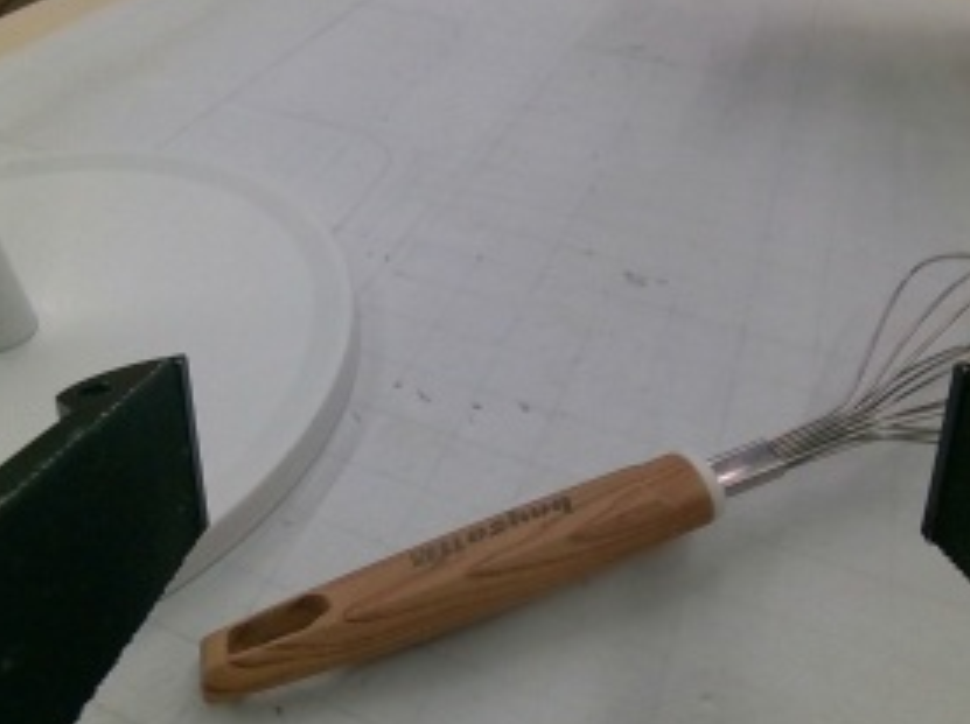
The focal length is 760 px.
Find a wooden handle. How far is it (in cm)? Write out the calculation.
Location: (530, 547)
Opposite edges: (203, 680), (710, 478)
Apparent span = sqrt((710 - 203)^2 + (680 - 478)^2) = 546 px
Actual span ≈ 12.1 cm
Depth = focal length * actual span / apparent span = 760 * 12.1 / 546 = 16.8 cm
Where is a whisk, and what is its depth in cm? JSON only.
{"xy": [446, 582], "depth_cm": 16.7}
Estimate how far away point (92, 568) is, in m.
0.068
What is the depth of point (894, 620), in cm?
18.3
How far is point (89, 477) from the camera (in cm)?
6.8
